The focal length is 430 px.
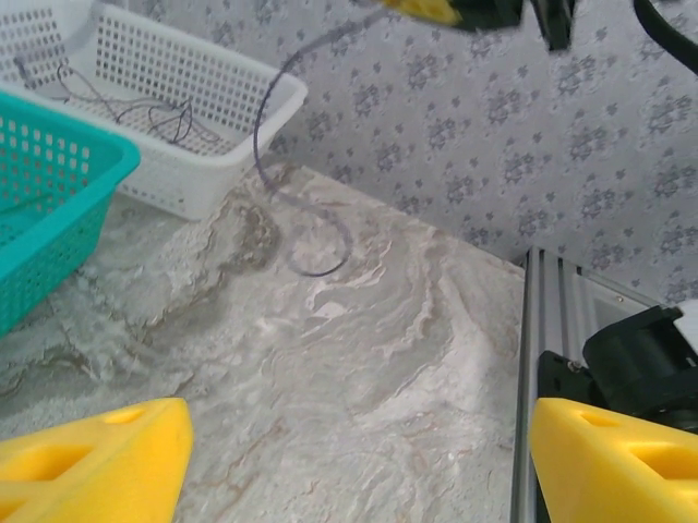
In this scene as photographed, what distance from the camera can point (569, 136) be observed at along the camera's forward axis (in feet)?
1.78

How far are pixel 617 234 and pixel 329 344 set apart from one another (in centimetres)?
44.9

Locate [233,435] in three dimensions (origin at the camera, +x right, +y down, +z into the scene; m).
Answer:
(-0.088, 0.127, 0.311)

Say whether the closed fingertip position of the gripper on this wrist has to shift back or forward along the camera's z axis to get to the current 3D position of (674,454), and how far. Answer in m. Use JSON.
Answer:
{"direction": "back", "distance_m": 0.022}

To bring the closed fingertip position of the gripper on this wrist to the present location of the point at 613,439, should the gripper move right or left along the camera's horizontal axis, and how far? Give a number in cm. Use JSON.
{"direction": "right", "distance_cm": 4.2}

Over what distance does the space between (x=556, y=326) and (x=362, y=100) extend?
0.40 metres

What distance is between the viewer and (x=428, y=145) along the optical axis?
2.000 ft

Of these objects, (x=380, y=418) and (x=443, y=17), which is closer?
(x=443, y=17)

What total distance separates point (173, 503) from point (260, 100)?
0.56 m

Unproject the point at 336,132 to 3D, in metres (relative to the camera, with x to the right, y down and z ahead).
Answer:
(-0.027, -0.196, 0.645)

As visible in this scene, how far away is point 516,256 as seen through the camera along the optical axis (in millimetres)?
659

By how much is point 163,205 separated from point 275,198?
0.14 m

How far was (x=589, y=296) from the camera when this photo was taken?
1.897ft

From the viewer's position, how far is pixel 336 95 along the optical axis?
24.15 inches

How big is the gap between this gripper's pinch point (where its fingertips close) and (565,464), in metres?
0.04

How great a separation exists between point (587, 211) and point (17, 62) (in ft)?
2.44

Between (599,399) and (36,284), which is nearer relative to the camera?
(36,284)

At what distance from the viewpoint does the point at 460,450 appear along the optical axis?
35.6cm

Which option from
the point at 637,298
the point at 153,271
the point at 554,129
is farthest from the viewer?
the point at 637,298

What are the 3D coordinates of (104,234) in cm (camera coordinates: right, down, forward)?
(-24.2, -2.7, 41.1)

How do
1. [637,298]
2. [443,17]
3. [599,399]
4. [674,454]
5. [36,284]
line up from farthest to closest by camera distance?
[637,298] > [599,399] > [36,284] > [443,17] > [674,454]

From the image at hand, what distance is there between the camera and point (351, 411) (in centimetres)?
35.4

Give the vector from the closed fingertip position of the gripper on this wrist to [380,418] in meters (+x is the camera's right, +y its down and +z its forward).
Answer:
(0.020, 0.096, 0.263)

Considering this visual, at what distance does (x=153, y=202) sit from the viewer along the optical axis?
0.45 meters

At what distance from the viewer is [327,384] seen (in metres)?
0.37

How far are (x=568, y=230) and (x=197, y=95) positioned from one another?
553 mm

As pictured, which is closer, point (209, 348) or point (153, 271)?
point (209, 348)
